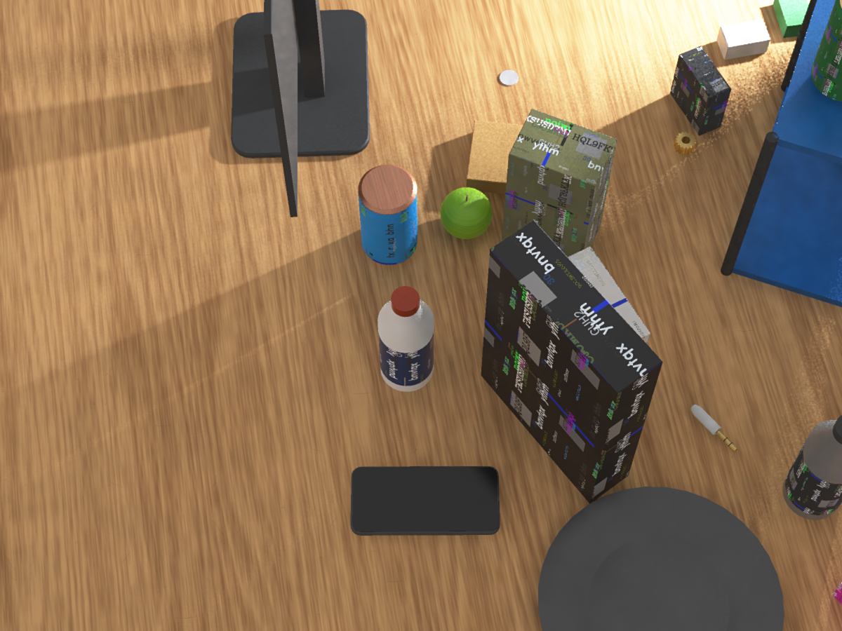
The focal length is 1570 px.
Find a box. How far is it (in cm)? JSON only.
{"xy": [565, 361], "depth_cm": 152.0}
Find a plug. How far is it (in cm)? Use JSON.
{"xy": [711, 425], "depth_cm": 173.4}
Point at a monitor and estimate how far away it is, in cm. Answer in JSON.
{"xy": [319, 85], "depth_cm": 192.3}
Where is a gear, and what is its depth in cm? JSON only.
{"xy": [687, 144], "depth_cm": 190.5}
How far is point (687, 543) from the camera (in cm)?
167.8
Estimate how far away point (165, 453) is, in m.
1.733
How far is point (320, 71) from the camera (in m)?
1.898
